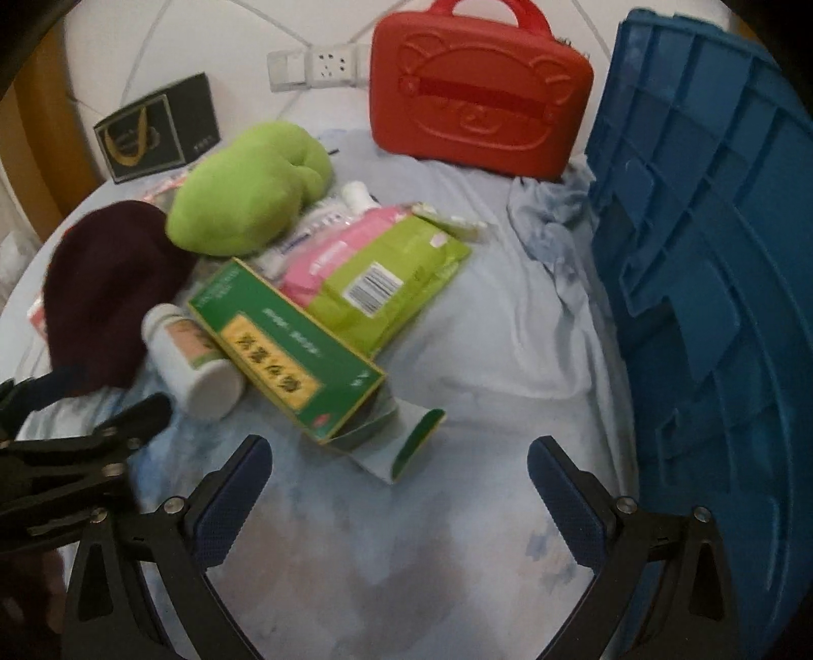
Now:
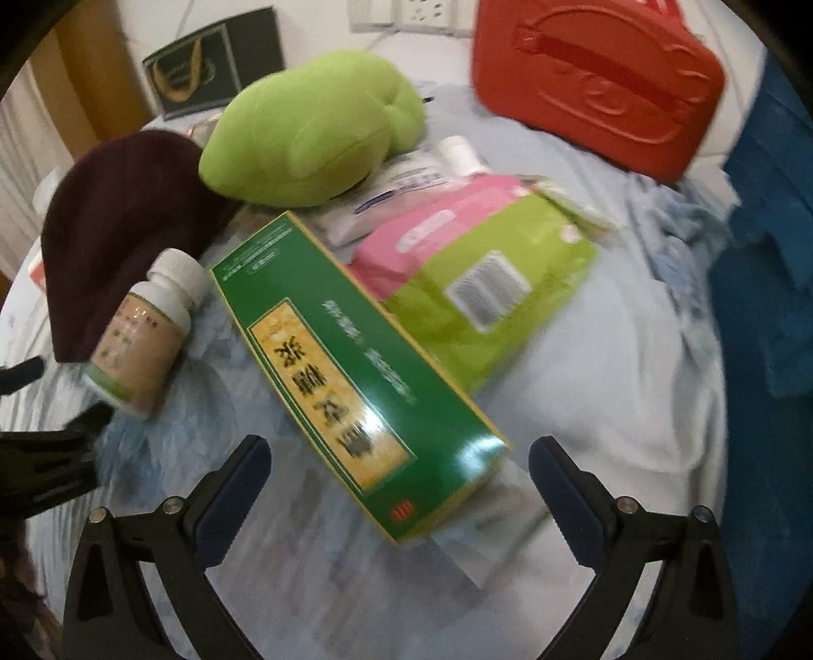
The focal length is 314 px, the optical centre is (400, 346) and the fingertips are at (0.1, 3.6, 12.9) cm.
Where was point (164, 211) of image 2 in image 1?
[145, 265]
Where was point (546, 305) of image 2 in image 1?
[423, 293]
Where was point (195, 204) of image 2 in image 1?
[167, 258]
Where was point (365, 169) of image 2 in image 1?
[285, 220]
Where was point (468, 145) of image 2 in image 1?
[362, 188]
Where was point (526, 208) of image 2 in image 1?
[402, 228]
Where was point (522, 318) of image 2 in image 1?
[399, 304]
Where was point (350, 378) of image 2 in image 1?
[285, 350]
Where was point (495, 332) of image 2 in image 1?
[381, 316]
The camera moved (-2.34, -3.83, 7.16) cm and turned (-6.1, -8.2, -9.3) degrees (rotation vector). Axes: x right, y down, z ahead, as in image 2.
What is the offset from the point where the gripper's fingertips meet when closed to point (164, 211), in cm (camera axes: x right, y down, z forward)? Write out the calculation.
Match in image 1: (145, 265)
Lens distortion: too large to triangulate
Depth by eye ~ 15.8 cm
Right of the camera ~ -16.5 cm
Down from the camera ~ -9.4 cm
Offset = (right, down, depth) - fingertips = (-16.5, -9.4, 15.8) - (0.1, 3.6, 12.9) = (-16.6, -13.0, 2.9) cm
Between the fingers? no
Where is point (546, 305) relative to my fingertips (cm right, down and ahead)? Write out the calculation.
Match in image 1: (423, 293)
Lens distortion: too large to triangulate
Depth by eye ~ 16.0 cm
Right of the camera ~ 8.2 cm
Down from the camera ~ -2.3 cm
Offset = (right, down, depth) - fingertips = (8.2, -2.3, 16.0) - (0.1, 3.6, 12.9) = (8.1, -5.9, 3.1) cm
Between the fingers? no
